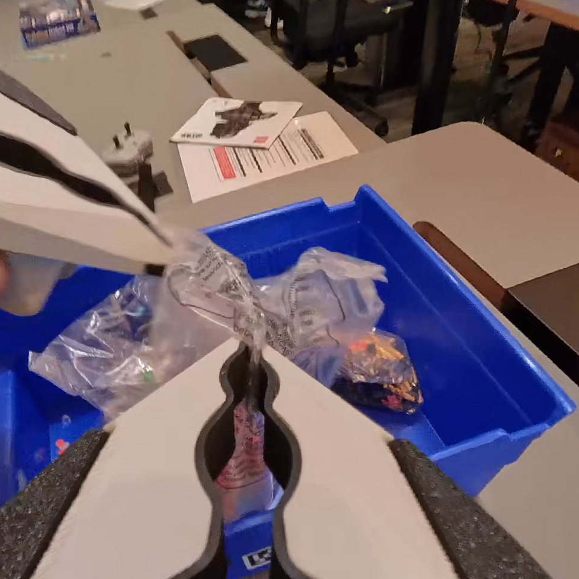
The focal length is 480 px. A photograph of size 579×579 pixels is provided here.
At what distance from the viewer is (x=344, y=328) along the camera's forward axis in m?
0.163

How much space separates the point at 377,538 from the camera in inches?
2.70

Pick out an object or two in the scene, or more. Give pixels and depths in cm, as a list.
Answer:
- crumpled bag (216,290): 15.8 cm
- bin (483,347): 26.7 cm

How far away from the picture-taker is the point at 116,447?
8.5 cm

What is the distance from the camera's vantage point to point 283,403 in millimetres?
102

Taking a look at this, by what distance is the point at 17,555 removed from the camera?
6.1cm

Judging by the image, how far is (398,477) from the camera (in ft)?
0.269

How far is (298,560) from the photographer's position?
0.064 meters

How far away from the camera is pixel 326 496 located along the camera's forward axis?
76mm

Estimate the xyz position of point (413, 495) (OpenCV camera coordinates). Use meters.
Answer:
(0.021, 0.036, 0.078)
